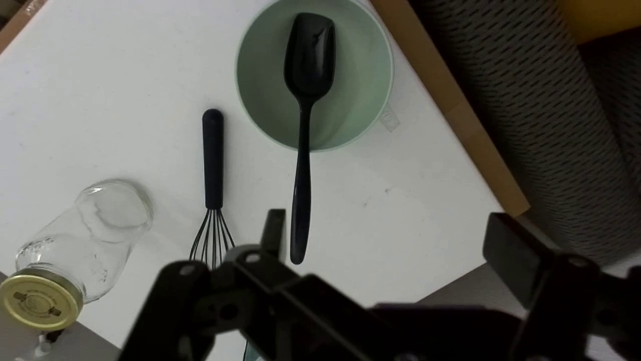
The vector from the black spoon at <310, 60> to the point at <448, 201> has a length of 26.5cm.
Along the camera's viewing axis, the point at <429, 39> is 44.1cm out.
Taking depth into account, the point at <601, 64> and the point at <429, 39> are 32.4cm apart.
The black spoon at <310, 60> lies at roughly 36.4cm from the camera.
Measured from the camera, the point at <369, 297> is 56.0cm away.
